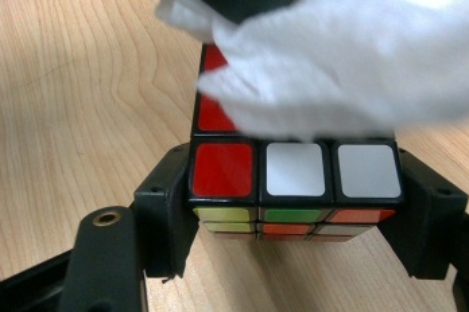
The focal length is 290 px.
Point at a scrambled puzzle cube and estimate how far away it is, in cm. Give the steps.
Position in the image: (278, 190)
Edge pixels: (190, 161), (398, 207)
Size in the image = √((398 - 190)² + (207 - 161)²) = 213 px
Physical size ≈ 5.4 cm
Distance from the camera = focal length × physical size / size in the image = 290 × 5.4 / 213 = 7.4 cm
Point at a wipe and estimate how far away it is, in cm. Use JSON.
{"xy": [360, 62], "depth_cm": 6.6}
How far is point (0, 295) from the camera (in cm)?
5.7
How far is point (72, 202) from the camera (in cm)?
16.2
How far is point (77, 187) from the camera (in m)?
0.17
